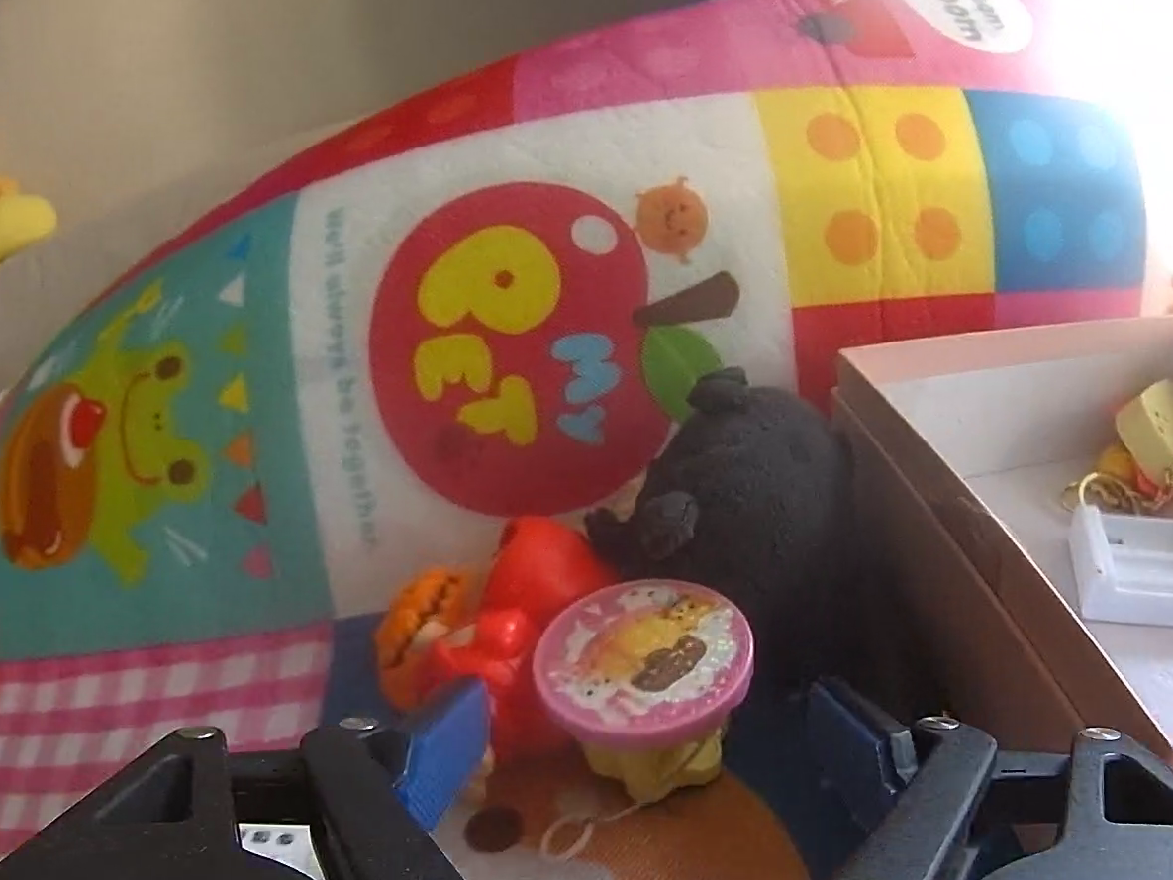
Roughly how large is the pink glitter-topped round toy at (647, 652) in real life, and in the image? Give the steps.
True span ≈ 5.5 cm
Edges: (602, 774), (674, 581)
Apparent span = √((674 - 602)² + (774 - 581)²) = 206 px
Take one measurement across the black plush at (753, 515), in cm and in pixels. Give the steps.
True span ≈ 6.8 cm
Edges: (662, 453), (853, 584)
Apparent span = √((853 - 662)² + (584 - 453)²) = 232 px
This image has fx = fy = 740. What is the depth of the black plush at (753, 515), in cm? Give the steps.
Depth = focal length × true span / apparent span = 740 × 6.8 / 232 = 21.7 cm
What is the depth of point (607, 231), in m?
0.27
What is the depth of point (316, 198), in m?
0.28
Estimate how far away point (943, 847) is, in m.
0.07
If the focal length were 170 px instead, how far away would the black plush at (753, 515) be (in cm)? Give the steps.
Depth = focal length × true span / apparent span = 170 × 6.8 / 232 = 5.0 cm
